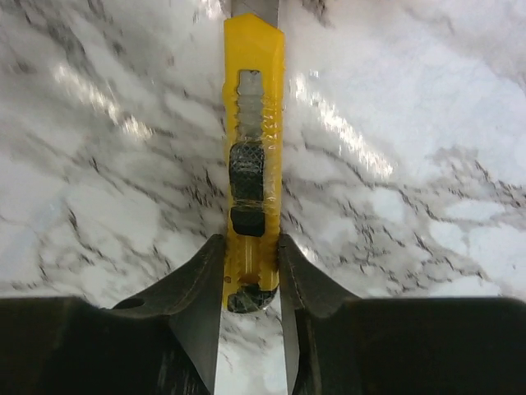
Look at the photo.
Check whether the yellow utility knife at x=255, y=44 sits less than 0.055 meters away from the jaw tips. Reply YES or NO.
NO
